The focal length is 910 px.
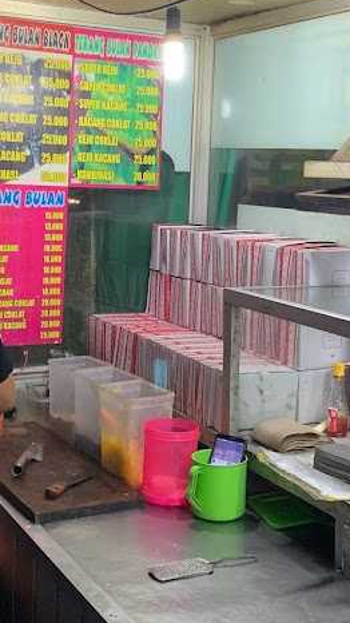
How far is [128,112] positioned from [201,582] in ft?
6.68

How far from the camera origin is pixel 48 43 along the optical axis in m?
3.35

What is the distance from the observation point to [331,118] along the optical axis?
3.01 metres

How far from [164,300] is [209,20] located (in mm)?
1137

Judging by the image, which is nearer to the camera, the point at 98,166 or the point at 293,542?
the point at 293,542

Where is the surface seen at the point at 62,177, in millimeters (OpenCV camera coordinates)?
(-434, -516, 3469)

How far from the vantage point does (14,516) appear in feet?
7.91

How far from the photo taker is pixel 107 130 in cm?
351

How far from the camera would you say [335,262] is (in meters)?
2.70

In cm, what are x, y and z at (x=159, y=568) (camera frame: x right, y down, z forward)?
(-3, 57, 210)

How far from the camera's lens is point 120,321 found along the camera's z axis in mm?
3341

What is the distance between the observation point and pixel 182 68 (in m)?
3.63

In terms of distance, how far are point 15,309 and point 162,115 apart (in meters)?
0.97

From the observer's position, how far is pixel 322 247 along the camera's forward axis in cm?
271

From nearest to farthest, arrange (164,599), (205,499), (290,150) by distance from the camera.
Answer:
1. (164,599)
2. (205,499)
3. (290,150)

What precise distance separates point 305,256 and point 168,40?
3.04ft

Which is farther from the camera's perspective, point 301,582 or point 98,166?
point 98,166

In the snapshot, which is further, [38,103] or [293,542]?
[38,103]

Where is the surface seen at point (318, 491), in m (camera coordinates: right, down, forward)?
(0.33, 0.41, 2.13)

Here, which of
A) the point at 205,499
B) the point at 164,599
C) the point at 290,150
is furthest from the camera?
the point at 290,150

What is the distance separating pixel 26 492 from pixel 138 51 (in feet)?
6.11

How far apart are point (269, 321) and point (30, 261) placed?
1.13 meters

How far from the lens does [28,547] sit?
2321 mm
